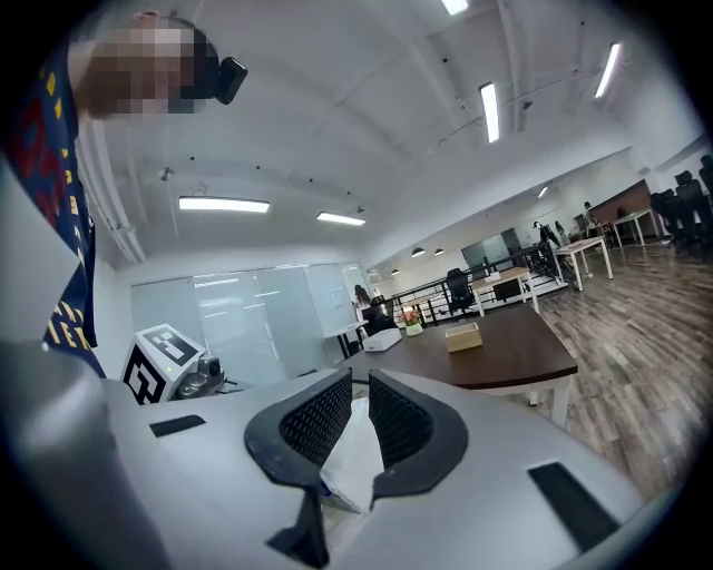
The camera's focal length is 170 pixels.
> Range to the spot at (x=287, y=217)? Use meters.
Somewhere near 3.554 m.
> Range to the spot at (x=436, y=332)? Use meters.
Somewhere near 1.115 m.
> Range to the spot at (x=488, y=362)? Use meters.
Somewhere near 0.490 m.
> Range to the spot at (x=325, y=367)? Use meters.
Somewhere near 3.265 m.
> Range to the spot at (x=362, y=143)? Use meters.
Somewhere near 2.472 m.
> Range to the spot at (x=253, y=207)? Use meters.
Somewhere near 2.043 m.
